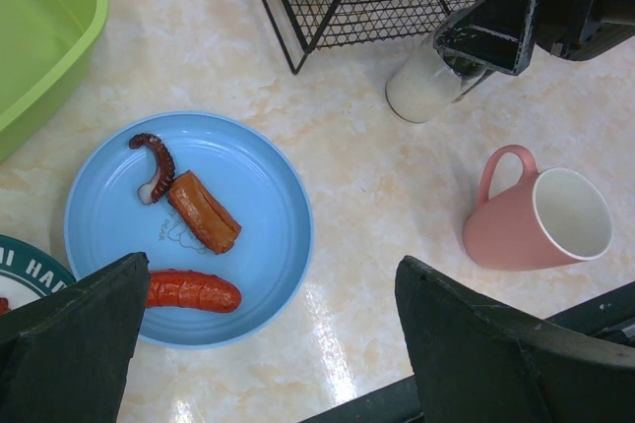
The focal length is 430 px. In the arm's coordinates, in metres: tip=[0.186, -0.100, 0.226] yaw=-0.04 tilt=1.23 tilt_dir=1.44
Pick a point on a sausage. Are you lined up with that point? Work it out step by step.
Sausage: at (192, 290)
Going straight down, the gripper lands at: (203, 321)
Offset right in the picture ≈ -0.011 m
Offset up in the picture ≈ 0.022 m
Picture right, in the arm's axes = (cos(yaw), sin(yaw)) = (cos(-0.04), sin(-0.04)) = (0.999, -0.040)
Picture up, in the arm's axes = (-sin(yaw), cos(yaw)) = (0.040, 0.999)
Move = offset right × picture right + offset up × picture up = -0.011 × (0.999, -0.040) + 0.022 × (0.040, 0.999) = (-0.010, 0.022) m
New position = tip + move = (0.186, -0.100) + (-0.010, 0.022) = (0.176, -0.078) m
Length of the move = √((-0.010)² + 0.022²) = 0.024 m
Lined up (within 0.02 m)? 0.024 ≥ 0.02, so no
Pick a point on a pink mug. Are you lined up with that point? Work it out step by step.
Pink mug: at (513, 236)
Going straight down, the gripper lands at: (203, 321)
Offset right in the picture ≈ 0.257 m
Offset up in the picture ≈ 0.073 m
Picture right, in the arm's axes = (cos(yaw), sin(yaw)) = (cos(-0.04), sin(-0.04)) = (0.999, -0.040)
Picture up, in the arm's axes = (-sin(yaw), cos(yaw)) = (0.040, 0.999)
Move = offset right × picture right + offset up × picture up = 0.257 × (0.999, -0.040) + 0.073 × (0.040, 0.999) = (0.260, 0.063) m
New position = tip + move = (0.186, -0.100) + (0.260, 0.063) = (0.446, -0.037) m
Length of the move = √(0.260² + 0.063²) = 0.268 m
Lined up (within 0.02 m)? 0.268 ≥ 0.02, so no
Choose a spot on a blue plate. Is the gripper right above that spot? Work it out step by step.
Blue plate: at (257, 162)
Going straight down, the gripper lands at: (203, 321)
Offset right in the picture ≈ 0.041 m
Offset up in the picture ≈ 0.143 m
Picture right, in the arm's axes = (cos(yaw), sin(yaw)) = (cos(-0.04), sin(-0.04)) = (0.999, -0.040)
Picture up, in the arm's axes = (-sin(yaw), cos(yaw)) = (0.040, 0.999)
Move = offset right × picture right + offset up × picture up = 0.041 × (0.999, -0.040) + 0.143 × (0.040, 0.999) = (0.047, 0.141) m
New position = tip + move = (0.186, -0.100) + (0.047, 0.141) = (0.233, 0.041) m
Length of the move = √(0.047² + 0.141²) = 0.149 m
Lined up (within 0.02 m)? 0.149 ≥ 0.02, so no
